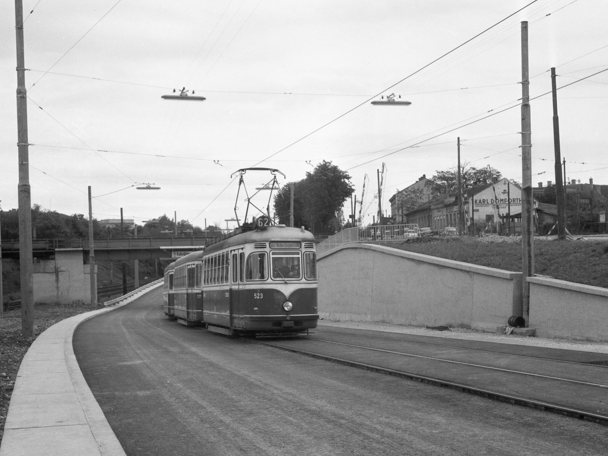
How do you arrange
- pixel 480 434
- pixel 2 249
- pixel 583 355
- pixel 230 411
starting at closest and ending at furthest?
pixel 480 434, pixel 230 411, pixel 583 355, pixel 2 249

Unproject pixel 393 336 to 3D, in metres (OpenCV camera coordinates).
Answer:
(2.57, 3.11, 19.51)

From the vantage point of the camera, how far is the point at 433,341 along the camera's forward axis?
17161 mm

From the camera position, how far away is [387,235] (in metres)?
39.9

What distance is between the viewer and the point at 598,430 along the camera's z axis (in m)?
6.70

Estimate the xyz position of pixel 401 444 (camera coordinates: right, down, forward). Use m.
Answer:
(0.90, 1.99, 6.28)

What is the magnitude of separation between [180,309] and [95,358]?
52.9 feet

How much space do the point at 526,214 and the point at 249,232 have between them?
7.97 meters

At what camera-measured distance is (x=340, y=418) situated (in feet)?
24.6

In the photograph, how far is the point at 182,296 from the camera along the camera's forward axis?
98.9ft

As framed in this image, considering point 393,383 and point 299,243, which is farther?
point 299,243

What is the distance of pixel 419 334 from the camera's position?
809 inches

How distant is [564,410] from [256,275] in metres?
11.9

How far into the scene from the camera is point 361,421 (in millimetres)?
7351

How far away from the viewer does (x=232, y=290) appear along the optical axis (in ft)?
64.5

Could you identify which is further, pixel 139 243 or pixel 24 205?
pixel 139 243

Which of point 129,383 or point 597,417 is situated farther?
point 129,383

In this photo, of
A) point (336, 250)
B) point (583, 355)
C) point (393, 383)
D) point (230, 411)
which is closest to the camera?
point (230, 411)

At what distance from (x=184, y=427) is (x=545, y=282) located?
13.8 metres

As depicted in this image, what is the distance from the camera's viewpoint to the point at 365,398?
8.77m

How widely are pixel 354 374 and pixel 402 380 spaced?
3.23ft

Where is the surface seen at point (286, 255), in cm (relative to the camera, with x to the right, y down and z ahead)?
(-47, 75, 1886)

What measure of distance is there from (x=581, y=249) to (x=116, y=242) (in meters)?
54.0
